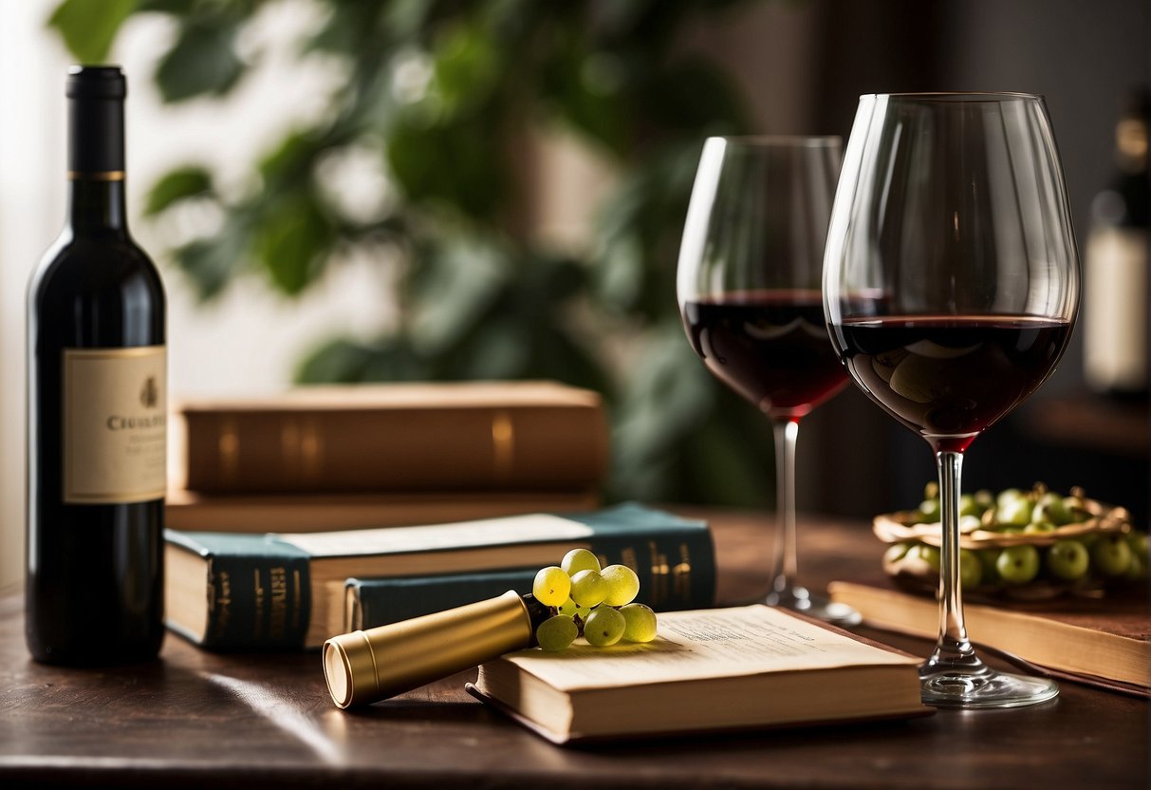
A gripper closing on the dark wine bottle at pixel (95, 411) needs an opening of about 65 millimeters.
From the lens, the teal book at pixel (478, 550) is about 1127 millimeters away.
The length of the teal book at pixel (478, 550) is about 278 millimeters.
